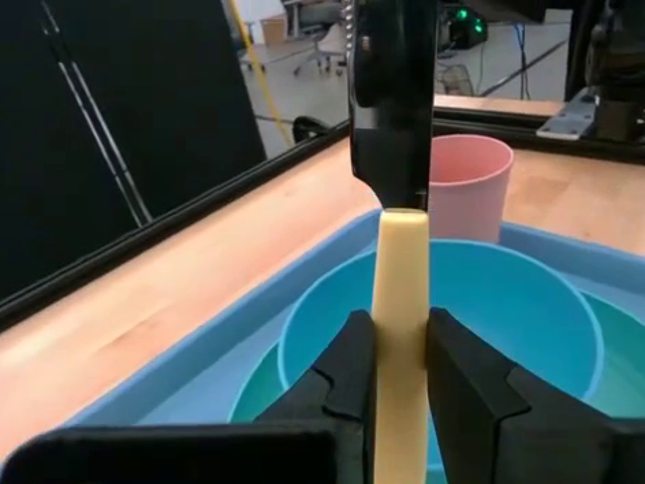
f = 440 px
(1) i need the depth for the cream utensil at (401, 341)
Solution: 0.10 m
(2) Give the depth of the spot at (200, 81) relative to the camera.
Solution: 2.30 m
(3) Roughly how far is the spot at (73, 32) from the cream utensil at (401, 341) in the actual scene?
Solution: 2.20 m
(4) The spot at (88, 115) is how far from the camera?
Solution: 1.94 m
(5) From this vantage point, how far off is the spot at (28, 335)?
Solution: 0.42 m
